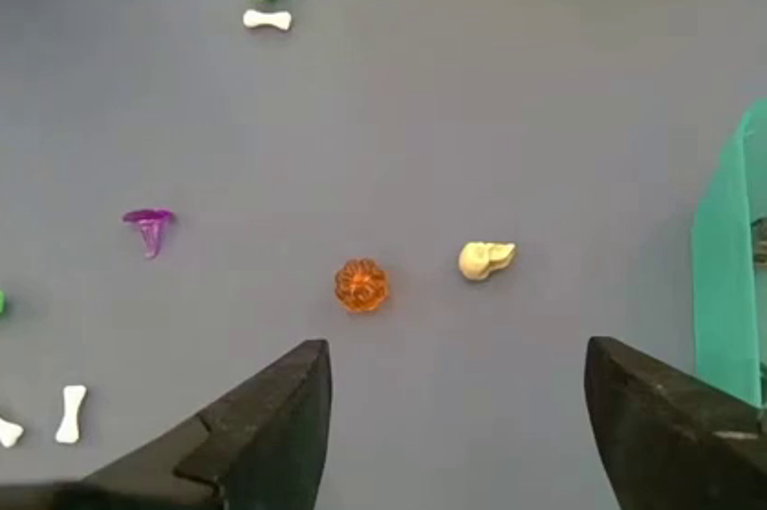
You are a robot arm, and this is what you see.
Input: Would a right-to-left scan of this photo reach the beige skull @ 484,258 before the orange pumpkin-like bead @ 361,278?
Output: yes
Input: In 'from the camera, the orange pumpkin-like bead @ 361,278 is on the ___ of the beige skull @ 484,258', which option is incorrect, right or left?
Output: right
